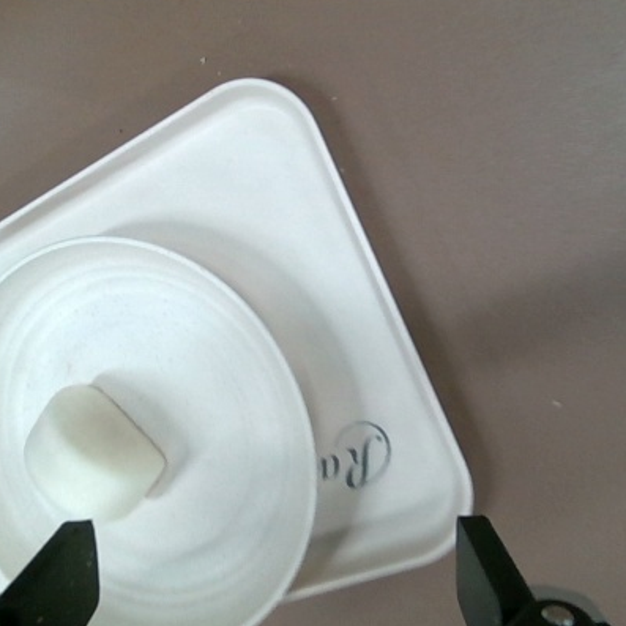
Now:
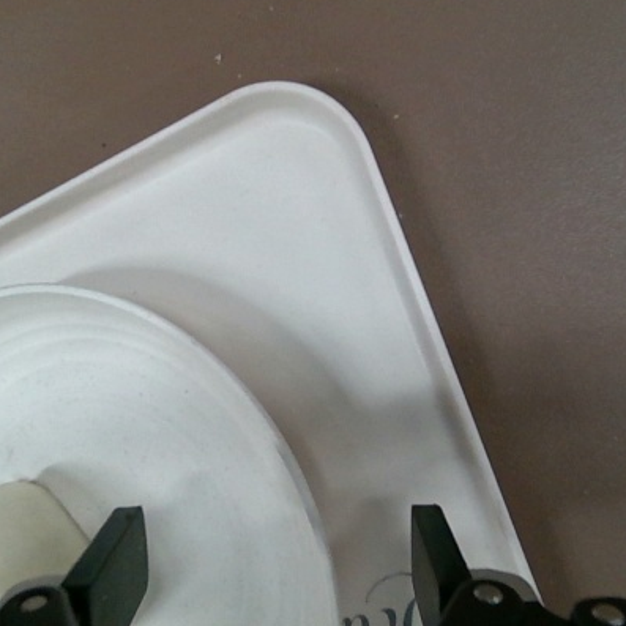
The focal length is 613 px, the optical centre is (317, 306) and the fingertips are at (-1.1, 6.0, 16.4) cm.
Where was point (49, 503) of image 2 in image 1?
[103, 400]
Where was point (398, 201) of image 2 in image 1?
[338, 160]
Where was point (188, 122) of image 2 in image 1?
[184, 111]
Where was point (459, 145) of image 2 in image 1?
[379, 118]
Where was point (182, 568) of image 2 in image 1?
[204, 437]
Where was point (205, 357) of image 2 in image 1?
[213, 282]
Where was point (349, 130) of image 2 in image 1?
[300, 111]
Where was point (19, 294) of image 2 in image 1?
[71, 245]
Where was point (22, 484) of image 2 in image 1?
[82, 388]
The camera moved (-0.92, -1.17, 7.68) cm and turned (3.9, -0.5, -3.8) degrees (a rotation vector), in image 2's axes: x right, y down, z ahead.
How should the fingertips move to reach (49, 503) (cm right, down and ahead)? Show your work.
Same point in image 1: (103, 400)
Lens distortion: small
With the camera's turn undone = (103, 400) rotated by (-3.9, 0.5, 3.8) degrees = (99, 428)
Shift in y = 428 - 503 = -75 px
Pixels from centre = 428 - 306 = 122 px
Depth = (focal length * move down - pixels from centre * move ahead) / shift = (613 * (-1.17) - 122 * 7.68) / (-75) = (-717.21 - 936.96) / (-75) = -1654.17 / (-75) = 22.1 cm
Right of the camera = (x - centre x) * depth / focal length = (49 - 317) * 22.1 / 613 = -9.7 cm
Down from the camera = (y - centre y) * depth / focal length = (503 - 306) * 22.1 / 613 = 7.1 cm
From the fingertips = (right, down, depth) - fingertips = (-9.7, 7.1, 22.1) - (-1.1, 6.0, 16.4) = (-8.6, 1.1, 5.7) cm
Would closing now pinch that exact spot? no
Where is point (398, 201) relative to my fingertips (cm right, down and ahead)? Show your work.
Same point in image 1: (338, 160)
Lens distortion: small
With the camera's turn undone = (338, 160) rotated by (-3.9, 0.5, 3.8) degrees = (351, 205)
Shift in x = 351 - 398 = -47 px
Pixels from centre = 351 - 317 = 34 px
Depth = (focal length * move right - pixels from centre * move ahead) / shift = (613 * (-0.92) - 34 * 7.68) / (-47) = (-563.96 - 261.12) / (-47) = -825.08 / (-47) = 17.6 cm
Right of the camera = (x - centre x) * depth / focal length = (398 - 317) * 17.6 / 613 = 2.3 cm
Down from the camera = (y - centre y) * depth / focal length = (201 - 306) * 17.6 / 613 = -3.0 cm
From the fingertips = (right, down, depth) - fingertips = (2.3, -3.0, 17.6) - (-1.1, 6.0, 16.4) = (3.4, -9.0, 1.2) cm
Would closing now pinch that exact spot? no
